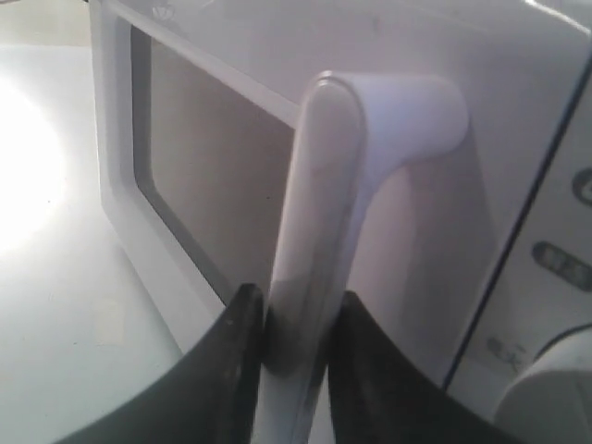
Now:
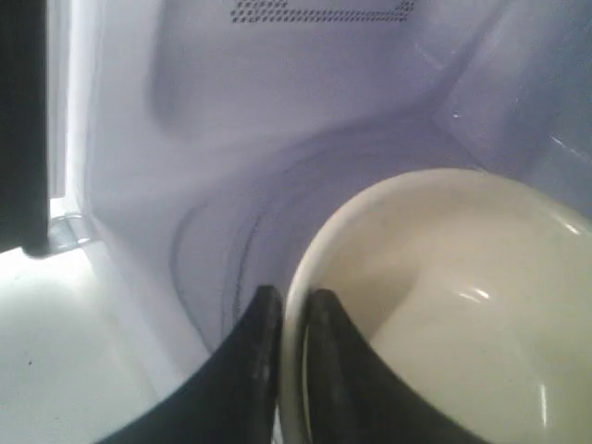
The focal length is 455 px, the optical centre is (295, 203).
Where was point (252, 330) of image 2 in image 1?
on the gripper
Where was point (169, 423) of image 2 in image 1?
on the gripper
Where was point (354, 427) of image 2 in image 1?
on the gripper
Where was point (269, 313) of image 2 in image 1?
on the gripper
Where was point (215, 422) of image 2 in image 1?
on the gripper
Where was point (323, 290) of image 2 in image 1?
on the gripper
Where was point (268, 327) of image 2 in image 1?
on the gripper
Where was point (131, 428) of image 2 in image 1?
on the gripper
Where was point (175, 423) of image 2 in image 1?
on the gripper
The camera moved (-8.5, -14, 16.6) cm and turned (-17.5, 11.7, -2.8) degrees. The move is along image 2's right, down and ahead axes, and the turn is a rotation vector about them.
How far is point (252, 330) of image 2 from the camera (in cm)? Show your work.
In image 1: it moves with the camera, so can't triangulate
Depth by eye ≈ 9.2 cm
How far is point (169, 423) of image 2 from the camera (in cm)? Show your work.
In image 1: it moves with the camera, so can't triangulate
Depth by eye ≈ 6.1 cm
